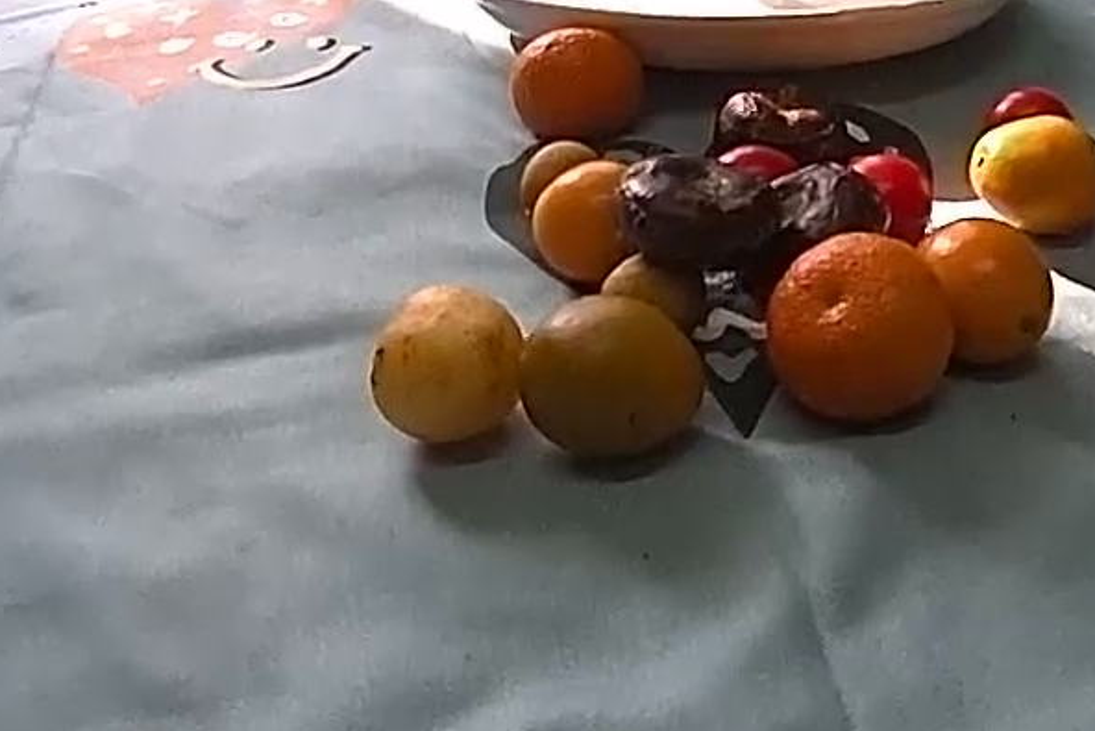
Where should a text box go to avoid covering the large orange at <859, 321>, left or right?
[A] left [B] right
=> [A]
Suppose the large orange at <859, 321> gets carried past the yellow fruit at <446, 363> to its far side. Would it go left or right across the image?
[A] right [B] left
=> [B]
